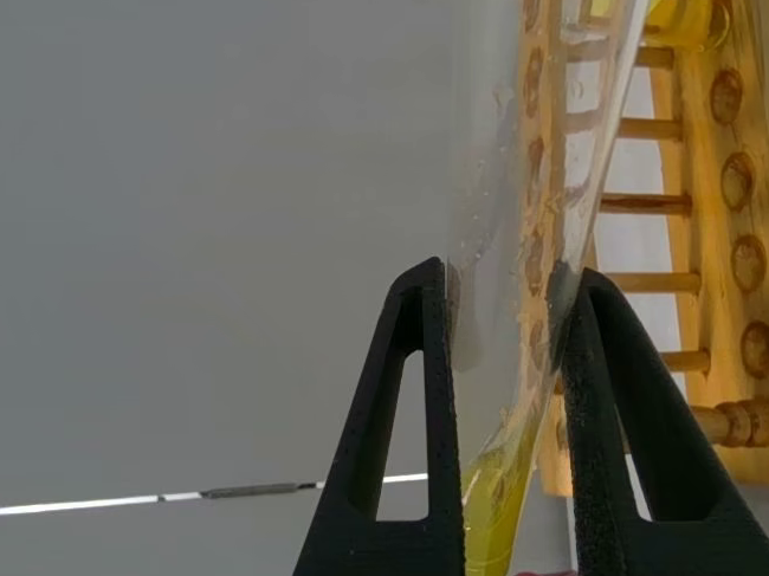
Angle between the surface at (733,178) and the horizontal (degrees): 3°
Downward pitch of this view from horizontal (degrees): 11°
